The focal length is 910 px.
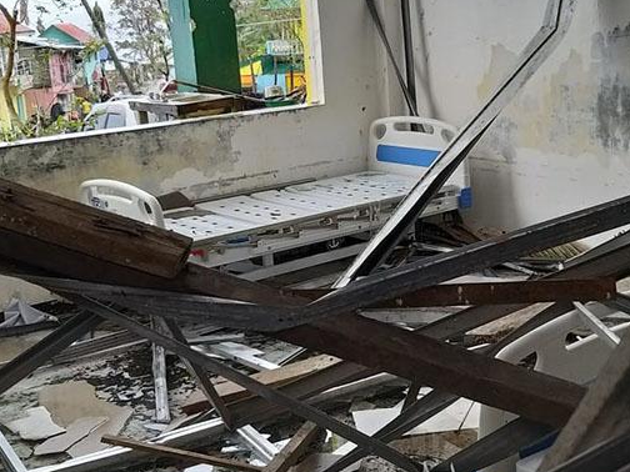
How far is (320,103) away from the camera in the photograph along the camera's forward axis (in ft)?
16.1

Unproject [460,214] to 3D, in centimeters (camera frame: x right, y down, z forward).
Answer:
(78, -12, 480)

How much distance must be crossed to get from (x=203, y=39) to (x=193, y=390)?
228cm

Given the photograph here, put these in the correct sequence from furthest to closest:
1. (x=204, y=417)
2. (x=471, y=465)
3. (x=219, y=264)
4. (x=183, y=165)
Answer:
1. (x=183, y=165)
2. (x=219, y=264)
3. (x=204, y=417)
4. (x=471, y=465)

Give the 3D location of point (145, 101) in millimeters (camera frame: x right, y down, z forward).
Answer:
(-879, -700, 4767)

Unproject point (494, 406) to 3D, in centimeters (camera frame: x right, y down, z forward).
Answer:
(22, 21, 110)

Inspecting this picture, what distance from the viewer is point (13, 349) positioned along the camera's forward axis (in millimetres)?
3804

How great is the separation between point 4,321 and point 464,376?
3.44 m

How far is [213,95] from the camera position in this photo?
483cm

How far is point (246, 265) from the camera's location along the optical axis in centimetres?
425

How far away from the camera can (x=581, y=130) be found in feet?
13.4

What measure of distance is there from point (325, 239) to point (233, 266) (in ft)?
1.48

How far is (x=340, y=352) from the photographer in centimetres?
103

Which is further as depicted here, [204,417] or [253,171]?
[253,171]

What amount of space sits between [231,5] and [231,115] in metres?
0.70

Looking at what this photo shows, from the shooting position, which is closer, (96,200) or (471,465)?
(471,465)

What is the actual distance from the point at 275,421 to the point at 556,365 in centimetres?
109

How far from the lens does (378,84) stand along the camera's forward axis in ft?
16.8

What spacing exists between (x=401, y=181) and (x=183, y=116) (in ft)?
3.82

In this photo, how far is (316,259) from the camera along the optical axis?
426cm

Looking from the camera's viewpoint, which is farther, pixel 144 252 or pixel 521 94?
pixel 521 94

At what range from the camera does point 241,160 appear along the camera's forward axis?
4711mm

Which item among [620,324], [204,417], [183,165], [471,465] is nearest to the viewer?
[471,465]
